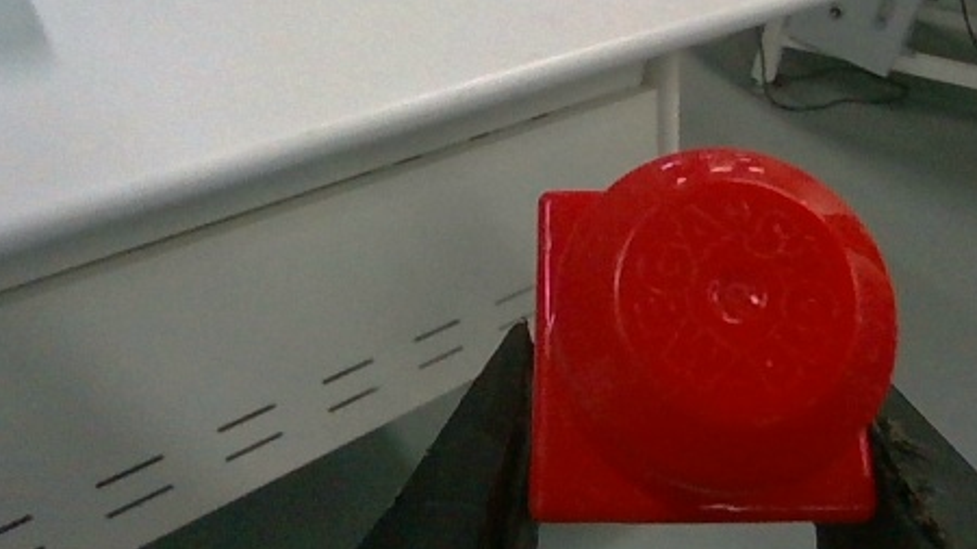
For a two-finger grasp, how wide is the red block at (711, 365), in cm?

3.2cm

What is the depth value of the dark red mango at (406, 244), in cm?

no dark red mango in this image

